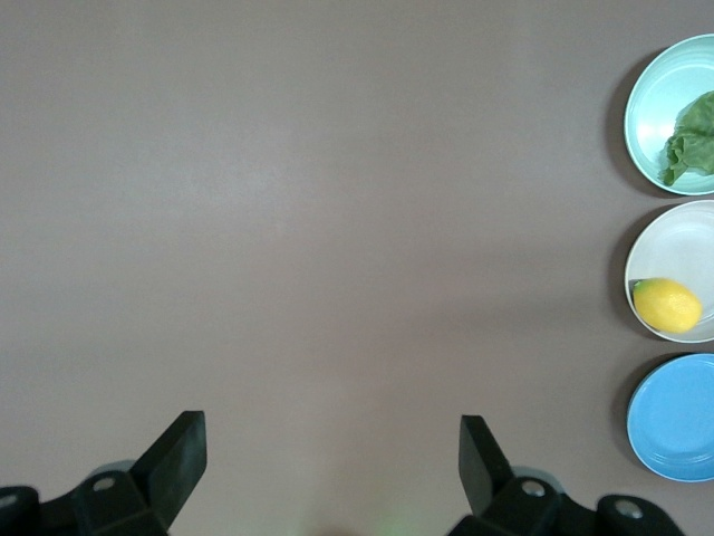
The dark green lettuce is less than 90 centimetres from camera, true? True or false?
true
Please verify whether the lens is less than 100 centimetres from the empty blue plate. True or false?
true
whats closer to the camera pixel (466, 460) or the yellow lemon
pixel (466, 460)
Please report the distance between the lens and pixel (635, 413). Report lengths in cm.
62.2 centimetres
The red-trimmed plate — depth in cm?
I don't see a red-trimmed plate.
